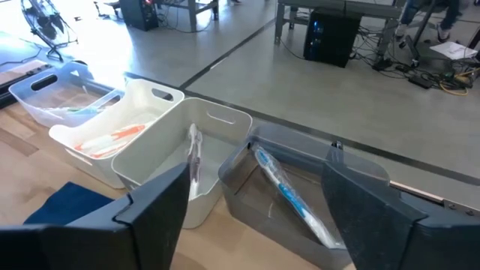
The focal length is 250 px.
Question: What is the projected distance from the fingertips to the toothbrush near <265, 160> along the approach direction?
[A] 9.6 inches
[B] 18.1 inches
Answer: A

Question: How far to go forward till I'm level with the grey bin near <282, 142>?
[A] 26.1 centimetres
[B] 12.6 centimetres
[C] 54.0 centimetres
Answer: A

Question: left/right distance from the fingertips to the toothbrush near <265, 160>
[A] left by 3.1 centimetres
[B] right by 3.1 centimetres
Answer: B

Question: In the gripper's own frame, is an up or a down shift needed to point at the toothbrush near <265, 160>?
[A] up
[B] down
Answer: B

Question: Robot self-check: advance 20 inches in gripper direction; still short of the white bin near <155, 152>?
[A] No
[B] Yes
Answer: A

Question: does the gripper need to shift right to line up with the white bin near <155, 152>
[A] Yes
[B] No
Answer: B

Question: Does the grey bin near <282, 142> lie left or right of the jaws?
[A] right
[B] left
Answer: A

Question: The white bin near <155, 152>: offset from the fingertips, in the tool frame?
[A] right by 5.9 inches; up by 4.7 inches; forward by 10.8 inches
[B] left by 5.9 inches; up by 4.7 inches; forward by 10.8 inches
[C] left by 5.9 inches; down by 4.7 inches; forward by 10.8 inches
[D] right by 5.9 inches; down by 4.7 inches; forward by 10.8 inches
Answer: C

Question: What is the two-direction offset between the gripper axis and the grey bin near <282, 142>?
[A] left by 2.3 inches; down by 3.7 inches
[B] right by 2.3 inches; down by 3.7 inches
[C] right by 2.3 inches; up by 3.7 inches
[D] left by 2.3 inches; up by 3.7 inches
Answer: B

